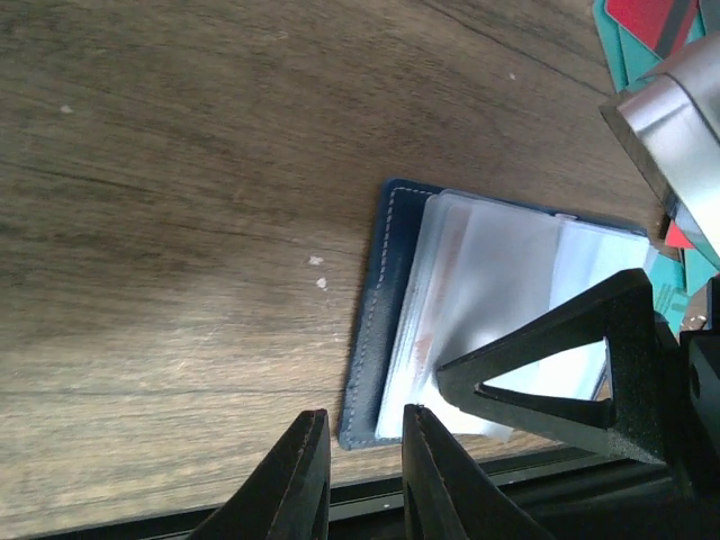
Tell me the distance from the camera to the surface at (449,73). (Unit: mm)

I'd say 154 millimeters.

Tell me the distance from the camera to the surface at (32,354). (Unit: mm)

I'd say 118 millimeters.

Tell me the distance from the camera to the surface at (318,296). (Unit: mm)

I'd say 153 millimeters.

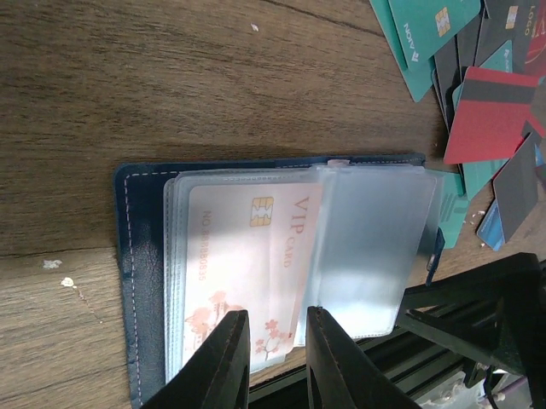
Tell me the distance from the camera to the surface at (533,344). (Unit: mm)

I'd say 164 millimeters.

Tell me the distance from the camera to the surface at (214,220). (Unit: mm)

I'd say 115 millimeters.

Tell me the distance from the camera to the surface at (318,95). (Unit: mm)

I'd say 138 millimeters.

